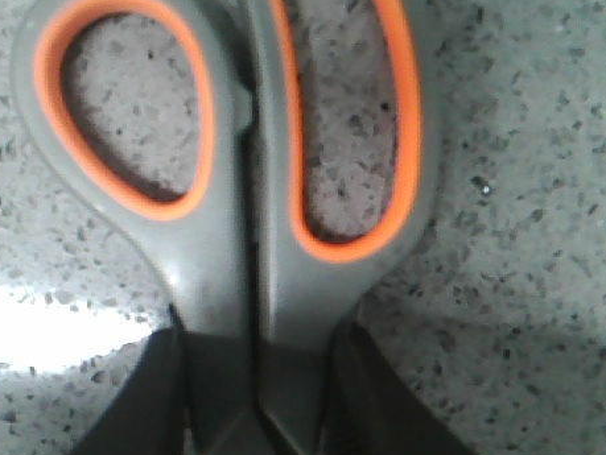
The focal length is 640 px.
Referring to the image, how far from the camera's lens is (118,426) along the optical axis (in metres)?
0.083

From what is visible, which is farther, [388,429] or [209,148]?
[209,148]

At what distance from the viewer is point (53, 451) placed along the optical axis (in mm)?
125

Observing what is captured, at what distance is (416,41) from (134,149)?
0.058 m

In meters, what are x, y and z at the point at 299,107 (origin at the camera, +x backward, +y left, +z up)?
(-0.124, 0.001, 0.023)

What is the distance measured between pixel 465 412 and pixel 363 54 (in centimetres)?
7.3

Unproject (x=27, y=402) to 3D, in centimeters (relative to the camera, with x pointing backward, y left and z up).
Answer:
(-12.5, 5.4, -3.4)

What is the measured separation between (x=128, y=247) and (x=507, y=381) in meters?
0.079

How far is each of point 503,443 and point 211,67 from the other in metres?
0.092

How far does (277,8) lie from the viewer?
12.3 cm

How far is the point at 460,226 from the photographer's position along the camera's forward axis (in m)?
0.131

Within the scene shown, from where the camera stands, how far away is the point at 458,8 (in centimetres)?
13.1

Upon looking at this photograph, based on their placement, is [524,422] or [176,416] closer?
[176,416]

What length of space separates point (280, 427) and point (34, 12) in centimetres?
9.1

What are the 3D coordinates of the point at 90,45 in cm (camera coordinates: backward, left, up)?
(-12.5, 4.2, 3.6)

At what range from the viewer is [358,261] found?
121mm

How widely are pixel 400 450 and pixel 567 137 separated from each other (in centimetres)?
8.1

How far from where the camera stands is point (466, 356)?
132 mm

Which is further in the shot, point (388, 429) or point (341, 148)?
point (341, 148)

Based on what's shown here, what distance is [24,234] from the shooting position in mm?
124

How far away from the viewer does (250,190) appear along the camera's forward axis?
0.400ft
